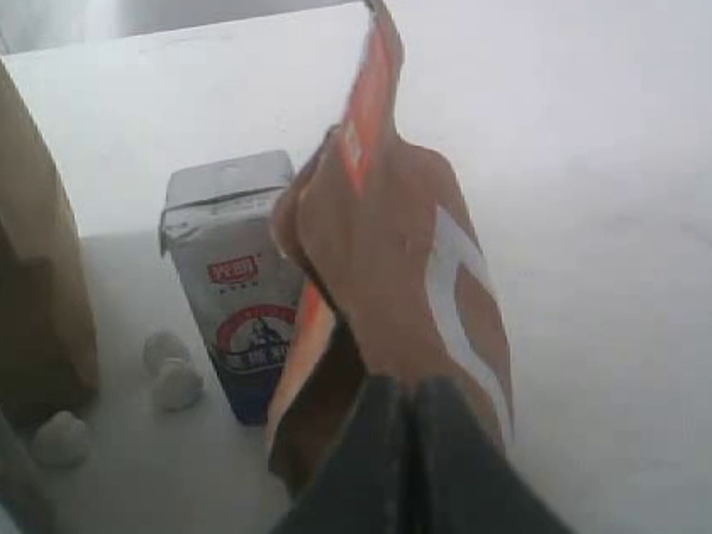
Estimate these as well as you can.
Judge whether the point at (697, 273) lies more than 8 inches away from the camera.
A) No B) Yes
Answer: B
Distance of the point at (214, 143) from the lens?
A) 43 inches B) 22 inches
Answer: B
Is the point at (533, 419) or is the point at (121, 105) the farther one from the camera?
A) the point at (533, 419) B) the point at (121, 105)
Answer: B
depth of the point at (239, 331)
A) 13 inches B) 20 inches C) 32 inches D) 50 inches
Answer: A
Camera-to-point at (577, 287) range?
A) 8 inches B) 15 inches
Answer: B
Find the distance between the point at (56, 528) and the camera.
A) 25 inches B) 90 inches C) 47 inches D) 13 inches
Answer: D
